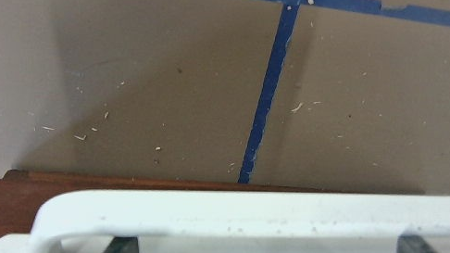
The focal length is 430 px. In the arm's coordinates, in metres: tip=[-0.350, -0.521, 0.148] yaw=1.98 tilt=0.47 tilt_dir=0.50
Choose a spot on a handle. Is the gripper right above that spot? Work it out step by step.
Handle: pixel (273, 219)
Going straight down, the gripper lands at: (244, 47)
Error right in the image ≈ 0.001 m
Error up in the image ≈ 0.022 m (measured parallel to the ground, though from here the point appears below the landing spot)
Image right, in the arm's axes = (cos(yaw), sin(yaw)) = (cos(1.98), sin(1.98)) = (-0.398, 0.917)
Image up, in the arm's axes = (-sin(yaw), cos(yaw)) = (-0.917, -0.398)
Move = error right · image right + error up · image up = 0.001 · (-0.398, 0.917) + 0.022 · (-0.917, -0.398) = (-0.021, -0.008) m
Target = tip + move = (-0.350, -0.521) + (-0.021, -0.008) = (-0.371, -0.529) m
Distance to move = √((-0.021)² + (-0.008)²) = 0.022 m
Lined up (within 0.02 m)? 0.022 ≥ 0.02, so no
